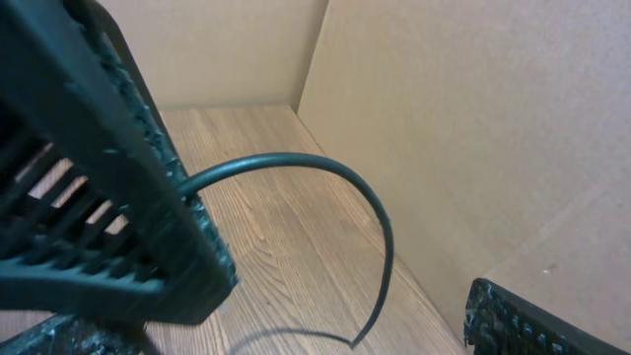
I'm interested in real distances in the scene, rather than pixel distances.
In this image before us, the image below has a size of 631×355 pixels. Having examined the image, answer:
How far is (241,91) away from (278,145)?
8.83 inches

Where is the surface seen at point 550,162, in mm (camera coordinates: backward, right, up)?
(-412, 309, 17)

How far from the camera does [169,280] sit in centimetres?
7.2

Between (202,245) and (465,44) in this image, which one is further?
(465,44)

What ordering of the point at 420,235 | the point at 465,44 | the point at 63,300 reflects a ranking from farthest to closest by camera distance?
the point at 420,235 → the point at 465,44 → the point at 63,300

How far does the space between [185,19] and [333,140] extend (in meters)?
0.461

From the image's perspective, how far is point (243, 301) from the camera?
528 mm

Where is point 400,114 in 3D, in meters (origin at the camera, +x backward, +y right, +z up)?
(-0.628, 0.173, 0.119)

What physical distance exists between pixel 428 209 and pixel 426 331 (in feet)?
0.713

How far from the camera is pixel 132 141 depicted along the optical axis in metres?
0.060

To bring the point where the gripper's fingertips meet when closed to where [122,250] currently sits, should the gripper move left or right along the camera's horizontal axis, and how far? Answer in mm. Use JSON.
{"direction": "left", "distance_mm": 43}

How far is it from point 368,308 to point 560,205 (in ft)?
1.112

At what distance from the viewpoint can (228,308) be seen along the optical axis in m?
0.514

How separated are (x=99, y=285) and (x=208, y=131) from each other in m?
0.818

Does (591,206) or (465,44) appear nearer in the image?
(591,206)

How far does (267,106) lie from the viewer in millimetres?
1005

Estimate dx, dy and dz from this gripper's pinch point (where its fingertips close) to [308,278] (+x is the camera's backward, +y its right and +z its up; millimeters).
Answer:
(-493, -8, -155)

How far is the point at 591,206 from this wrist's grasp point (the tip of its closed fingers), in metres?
0.440

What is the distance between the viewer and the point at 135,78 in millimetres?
79

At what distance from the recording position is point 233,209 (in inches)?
26.26

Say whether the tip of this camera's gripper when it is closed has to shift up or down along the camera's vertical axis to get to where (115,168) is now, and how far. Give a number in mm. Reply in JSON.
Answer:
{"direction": "up", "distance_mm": 36}

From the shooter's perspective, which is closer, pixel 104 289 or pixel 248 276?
pixel 104 289

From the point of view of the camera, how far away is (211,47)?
32.51 inches

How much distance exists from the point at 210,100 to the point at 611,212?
88.6cm

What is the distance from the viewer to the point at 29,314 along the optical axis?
0.443 meters

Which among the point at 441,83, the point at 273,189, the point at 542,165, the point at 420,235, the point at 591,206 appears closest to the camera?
the point at 591,206

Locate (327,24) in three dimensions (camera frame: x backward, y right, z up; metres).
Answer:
(-0.802, 0.038, 0.381)
